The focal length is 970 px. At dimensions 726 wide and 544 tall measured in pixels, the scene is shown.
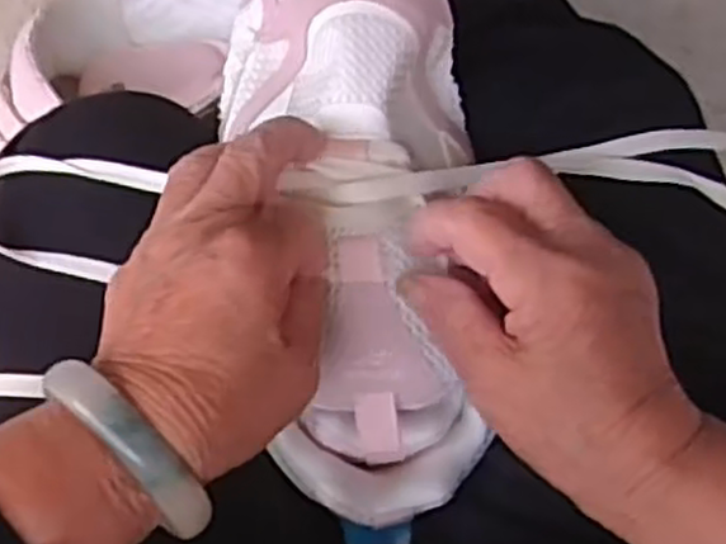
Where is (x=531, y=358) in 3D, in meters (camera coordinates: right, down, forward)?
(0.051, 0.026, 0.295)

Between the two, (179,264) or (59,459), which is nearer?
(59,459)

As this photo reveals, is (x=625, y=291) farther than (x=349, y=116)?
No

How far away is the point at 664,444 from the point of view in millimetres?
292

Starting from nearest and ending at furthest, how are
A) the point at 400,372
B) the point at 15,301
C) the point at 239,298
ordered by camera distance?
the point at 239,298 → the point at 400,372 → the point at 15,301

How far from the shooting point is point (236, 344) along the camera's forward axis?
0.939 feet

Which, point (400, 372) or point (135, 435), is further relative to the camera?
point (400, 372)

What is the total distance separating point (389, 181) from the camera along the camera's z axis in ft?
1.185

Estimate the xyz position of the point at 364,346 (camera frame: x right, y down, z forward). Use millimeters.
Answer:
(1, 27, 355)

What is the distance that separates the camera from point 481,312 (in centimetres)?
31.9

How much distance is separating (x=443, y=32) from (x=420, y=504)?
0.189 meters

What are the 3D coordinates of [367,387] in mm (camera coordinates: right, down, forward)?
(2, 42, 356)

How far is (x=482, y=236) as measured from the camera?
0.302 meters

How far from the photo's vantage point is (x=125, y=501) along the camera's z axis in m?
0.270

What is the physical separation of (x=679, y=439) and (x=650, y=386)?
0.059 feet

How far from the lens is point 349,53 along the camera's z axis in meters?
0.367

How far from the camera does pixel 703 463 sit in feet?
0.948

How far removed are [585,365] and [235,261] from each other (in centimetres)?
11.0

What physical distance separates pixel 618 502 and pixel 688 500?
21 millimetres

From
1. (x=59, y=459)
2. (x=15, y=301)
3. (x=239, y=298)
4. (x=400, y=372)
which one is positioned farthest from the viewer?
(x=15, y=301)

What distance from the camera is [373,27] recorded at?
0.366 m

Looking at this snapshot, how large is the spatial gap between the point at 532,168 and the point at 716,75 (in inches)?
19.94

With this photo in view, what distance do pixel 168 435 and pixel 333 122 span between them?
14.7cm
